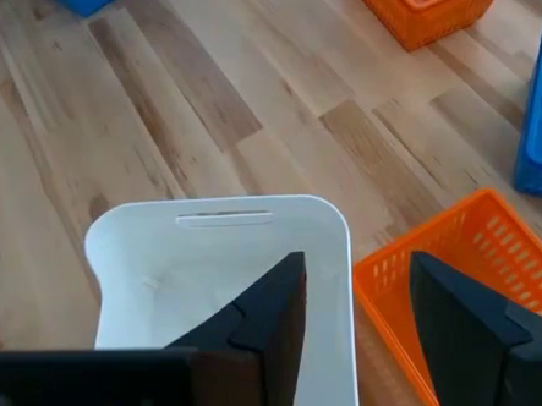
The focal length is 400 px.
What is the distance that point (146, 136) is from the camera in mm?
373

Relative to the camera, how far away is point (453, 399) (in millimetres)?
75

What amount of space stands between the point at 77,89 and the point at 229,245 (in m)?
0.26

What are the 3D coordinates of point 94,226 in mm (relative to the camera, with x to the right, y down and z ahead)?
(-90, 12, 217)

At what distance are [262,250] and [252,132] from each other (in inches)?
5.13

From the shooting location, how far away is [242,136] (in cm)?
35.7

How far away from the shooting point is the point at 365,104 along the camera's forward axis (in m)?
0.35

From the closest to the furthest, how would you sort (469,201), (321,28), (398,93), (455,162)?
(469,201) < (455,162) < (398,93) < (321,28)

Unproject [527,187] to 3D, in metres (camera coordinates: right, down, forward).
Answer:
(0.196, -0.012, 0.279)

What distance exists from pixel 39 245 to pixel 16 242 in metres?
0.02

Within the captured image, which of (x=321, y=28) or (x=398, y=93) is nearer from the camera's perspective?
(x=398, y=93)

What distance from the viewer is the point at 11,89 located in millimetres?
423

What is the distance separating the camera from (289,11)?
1.365 ft

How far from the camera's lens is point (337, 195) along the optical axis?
319 mm

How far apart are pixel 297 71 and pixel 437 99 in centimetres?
13.4

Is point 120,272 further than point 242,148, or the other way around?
point 242,148

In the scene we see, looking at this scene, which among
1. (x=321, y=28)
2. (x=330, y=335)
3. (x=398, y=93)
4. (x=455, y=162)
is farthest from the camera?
(x=321, y=28)

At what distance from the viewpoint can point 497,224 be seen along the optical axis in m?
0.24

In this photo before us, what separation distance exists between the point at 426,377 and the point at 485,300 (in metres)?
0.21

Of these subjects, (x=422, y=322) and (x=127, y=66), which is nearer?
(x=422, y=322)

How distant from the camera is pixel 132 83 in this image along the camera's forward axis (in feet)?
1.32

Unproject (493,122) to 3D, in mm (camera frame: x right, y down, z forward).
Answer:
(195, -70, 323)

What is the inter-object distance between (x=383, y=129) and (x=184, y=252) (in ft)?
0.64
